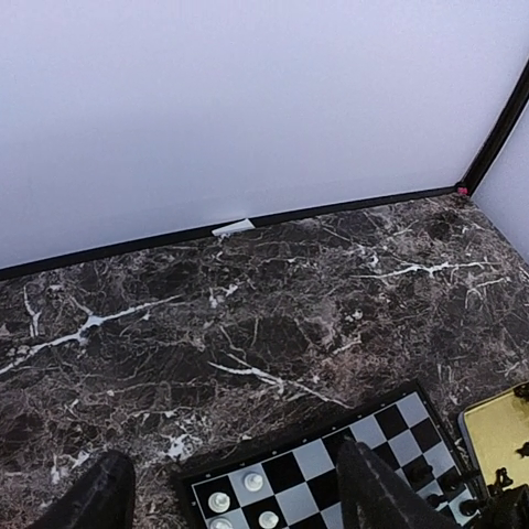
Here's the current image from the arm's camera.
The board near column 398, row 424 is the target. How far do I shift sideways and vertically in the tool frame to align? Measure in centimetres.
Right by 17.0 centimetres, down by 20.0 centimetres.
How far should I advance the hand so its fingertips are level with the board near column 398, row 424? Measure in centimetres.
18.2 centimetres.
